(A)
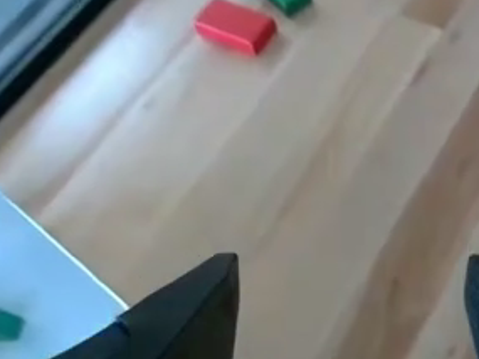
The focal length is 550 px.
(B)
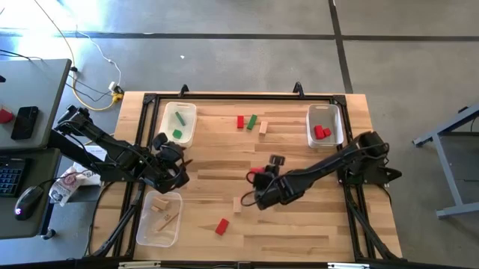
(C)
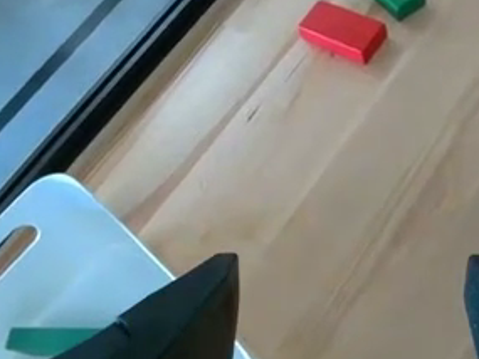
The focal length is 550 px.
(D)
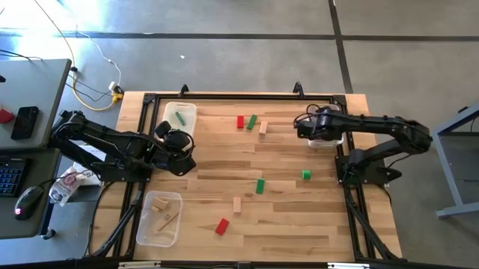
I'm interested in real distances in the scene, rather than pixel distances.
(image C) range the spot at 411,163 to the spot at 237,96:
14.5 centimetres
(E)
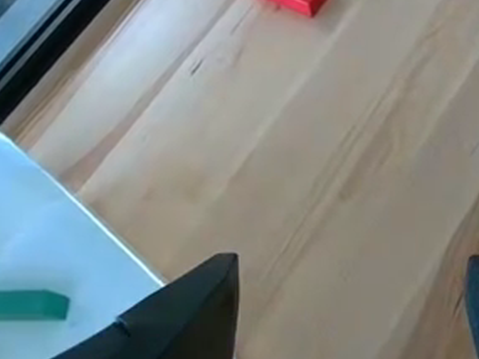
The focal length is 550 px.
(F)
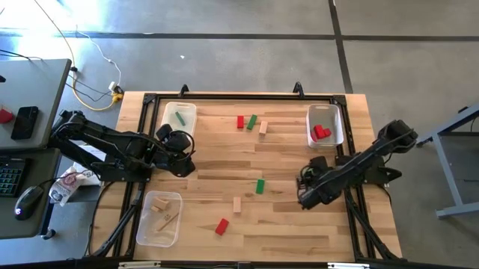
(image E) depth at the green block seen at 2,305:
33.9 centimetres
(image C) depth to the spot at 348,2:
41.9 centimetres
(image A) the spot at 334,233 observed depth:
33.5 centimetres
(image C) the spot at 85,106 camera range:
44.8 centimetres
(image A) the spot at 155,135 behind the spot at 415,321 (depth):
11.8 centimetres
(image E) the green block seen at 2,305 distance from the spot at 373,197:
22.9 centimetres
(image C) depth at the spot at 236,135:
40.1 centimetres
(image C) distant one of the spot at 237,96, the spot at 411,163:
The spot at 237,96
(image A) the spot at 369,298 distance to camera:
30.9 centimetres
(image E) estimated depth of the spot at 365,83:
34.9 centimetres
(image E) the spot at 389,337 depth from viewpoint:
28.3 centimetres
